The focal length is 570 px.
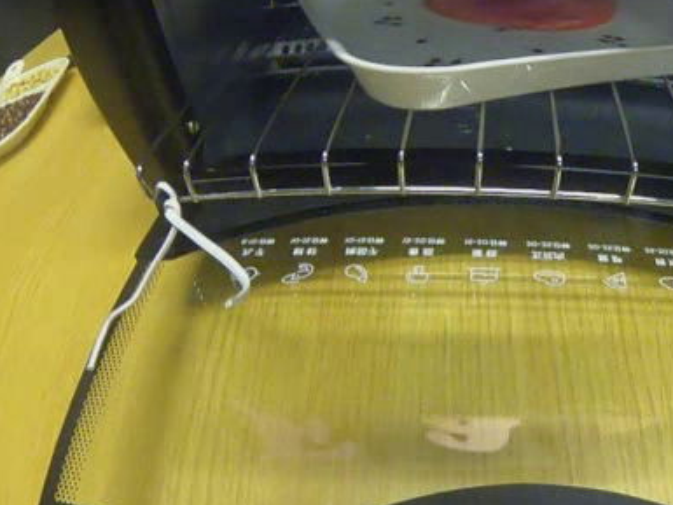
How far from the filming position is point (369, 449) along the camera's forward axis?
6.83 inches

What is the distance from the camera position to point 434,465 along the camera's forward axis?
165mm

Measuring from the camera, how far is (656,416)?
16.0 centimetres

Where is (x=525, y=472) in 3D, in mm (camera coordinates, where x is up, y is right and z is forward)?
(-77, 56, 157)

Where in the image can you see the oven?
(109, 27)

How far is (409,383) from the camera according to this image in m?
0.19

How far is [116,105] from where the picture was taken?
191mm

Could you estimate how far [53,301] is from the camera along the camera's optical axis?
262 millimetres

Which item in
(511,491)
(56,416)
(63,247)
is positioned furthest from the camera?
(63,247)

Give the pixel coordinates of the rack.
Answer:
[493, 158]

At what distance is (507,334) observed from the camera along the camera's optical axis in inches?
7.64

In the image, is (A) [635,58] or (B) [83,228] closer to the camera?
(A) [635,58]

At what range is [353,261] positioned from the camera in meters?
0.23

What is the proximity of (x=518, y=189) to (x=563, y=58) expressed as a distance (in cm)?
5.4

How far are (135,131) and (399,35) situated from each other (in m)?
0.10

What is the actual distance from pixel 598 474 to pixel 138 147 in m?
0.21

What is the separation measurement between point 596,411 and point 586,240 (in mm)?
86

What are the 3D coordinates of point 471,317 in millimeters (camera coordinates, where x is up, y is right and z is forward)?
(-27, 49, 202)

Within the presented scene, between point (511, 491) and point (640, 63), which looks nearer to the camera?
point (511, 491)
